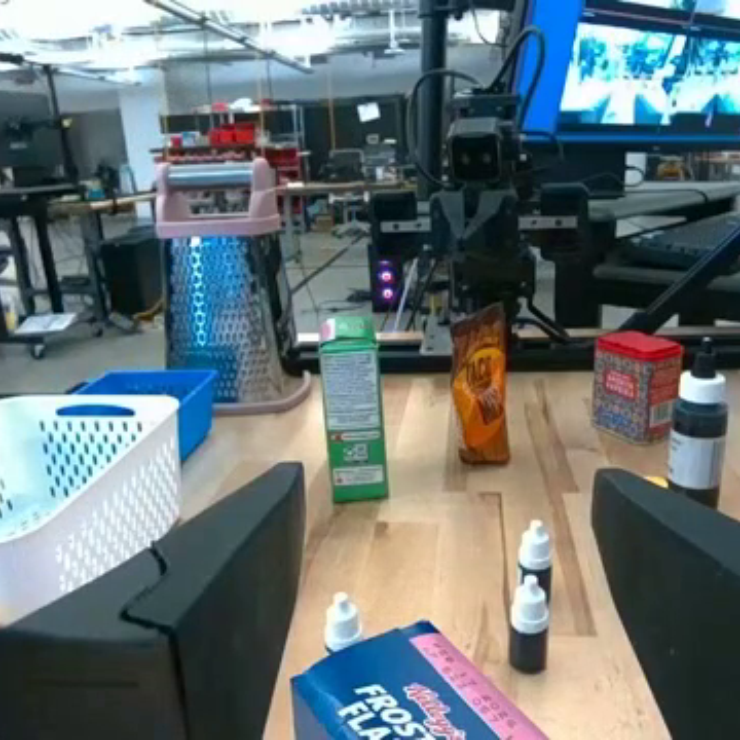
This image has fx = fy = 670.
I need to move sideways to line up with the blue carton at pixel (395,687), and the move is 0.009 meters left.
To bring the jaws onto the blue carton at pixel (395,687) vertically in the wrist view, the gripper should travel 0.070 meters down.
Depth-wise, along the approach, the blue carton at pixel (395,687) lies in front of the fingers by 0.029 meters.
